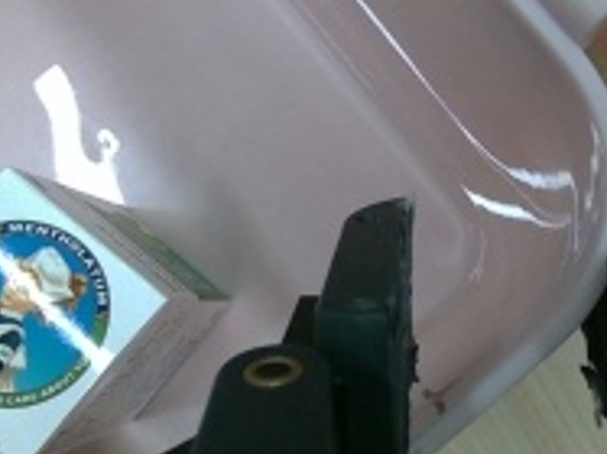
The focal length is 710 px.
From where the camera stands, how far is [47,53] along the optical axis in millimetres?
232

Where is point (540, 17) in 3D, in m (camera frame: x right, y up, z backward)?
(0.034, 0.031, -0.098)

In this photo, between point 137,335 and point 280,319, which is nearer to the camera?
point 137,335

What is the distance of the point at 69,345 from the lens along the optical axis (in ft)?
0.509

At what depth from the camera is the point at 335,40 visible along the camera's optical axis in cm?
21.4

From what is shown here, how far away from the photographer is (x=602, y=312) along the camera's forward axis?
0.094 meters

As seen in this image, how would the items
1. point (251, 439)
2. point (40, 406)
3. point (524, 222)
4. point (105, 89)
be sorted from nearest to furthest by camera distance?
point (251, 439) < point (40, 406) < point (524, 222) < point (105, 89)

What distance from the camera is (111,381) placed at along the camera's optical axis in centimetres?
17.0

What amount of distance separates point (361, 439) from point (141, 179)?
157mm

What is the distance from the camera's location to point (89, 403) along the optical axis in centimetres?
16.6

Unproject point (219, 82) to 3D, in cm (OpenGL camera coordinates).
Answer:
(-2.4, 4.4, -22.1)

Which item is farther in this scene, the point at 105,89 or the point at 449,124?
the point at 105,89

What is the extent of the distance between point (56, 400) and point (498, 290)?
0.114 metres

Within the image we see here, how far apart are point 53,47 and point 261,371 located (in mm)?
184

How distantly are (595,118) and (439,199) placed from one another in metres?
0.113

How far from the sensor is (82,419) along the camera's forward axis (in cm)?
17.1

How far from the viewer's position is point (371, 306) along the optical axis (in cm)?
7.7

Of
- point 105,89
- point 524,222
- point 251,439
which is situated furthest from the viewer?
point 105,89

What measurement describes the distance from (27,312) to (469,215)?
116 millimetres

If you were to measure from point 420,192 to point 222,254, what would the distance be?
6.1cm

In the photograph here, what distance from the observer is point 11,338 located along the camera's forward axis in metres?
0.157

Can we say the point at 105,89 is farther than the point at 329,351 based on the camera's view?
Yes

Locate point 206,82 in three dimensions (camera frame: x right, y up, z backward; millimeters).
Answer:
(-28, 44, -222)
